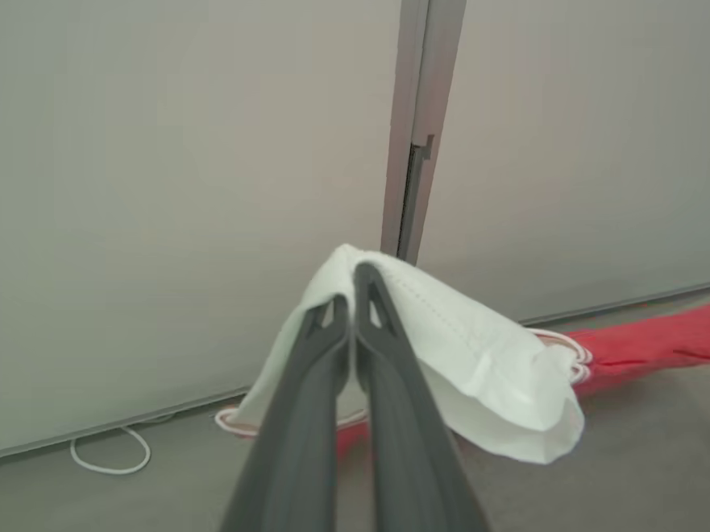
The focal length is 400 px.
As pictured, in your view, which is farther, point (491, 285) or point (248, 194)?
point (491, 285)

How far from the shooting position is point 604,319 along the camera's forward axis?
0.78m

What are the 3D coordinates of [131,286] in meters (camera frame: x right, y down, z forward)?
(-0.283, 0.027, 0.501)

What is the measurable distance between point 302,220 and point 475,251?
0.28 m

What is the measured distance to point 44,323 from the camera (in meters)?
0.51

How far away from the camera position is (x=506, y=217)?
22.69 inches

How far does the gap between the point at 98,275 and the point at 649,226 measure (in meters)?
0.85

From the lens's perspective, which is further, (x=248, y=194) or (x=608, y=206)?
(x=608, y=206)

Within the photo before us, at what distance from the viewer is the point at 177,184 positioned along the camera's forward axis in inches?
16.65

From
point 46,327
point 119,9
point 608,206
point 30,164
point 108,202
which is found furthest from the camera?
point 608,206

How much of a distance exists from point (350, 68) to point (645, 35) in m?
0.35

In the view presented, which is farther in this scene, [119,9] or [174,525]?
[174,525]

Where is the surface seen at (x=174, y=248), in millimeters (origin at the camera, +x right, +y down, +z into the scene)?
(-218, -21, 476)

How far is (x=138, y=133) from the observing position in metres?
0.38

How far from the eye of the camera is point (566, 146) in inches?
20.15

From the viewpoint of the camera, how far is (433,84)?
0.41 metres

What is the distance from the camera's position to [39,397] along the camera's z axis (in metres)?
0.56

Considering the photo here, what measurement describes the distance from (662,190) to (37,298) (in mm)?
908

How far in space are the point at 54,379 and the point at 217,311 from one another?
0.832 feet

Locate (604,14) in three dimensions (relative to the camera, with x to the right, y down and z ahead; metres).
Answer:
(0.271, -0.273, 0.402)

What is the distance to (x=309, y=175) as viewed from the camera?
0.45 meters

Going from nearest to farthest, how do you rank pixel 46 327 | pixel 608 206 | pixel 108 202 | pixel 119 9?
pixel 119 9 < pixel 108 202 < pixel 46 327 < pixel 608 206

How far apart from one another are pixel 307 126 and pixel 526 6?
0.26 metres
